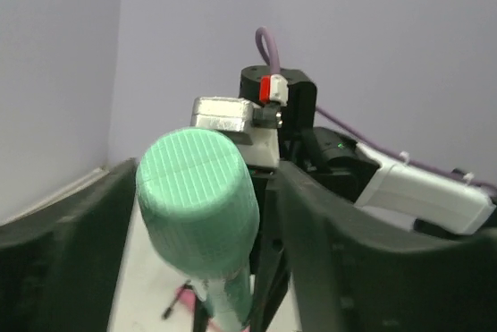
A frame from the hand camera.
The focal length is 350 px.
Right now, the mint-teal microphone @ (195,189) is 0.036 m from the gripper tips.
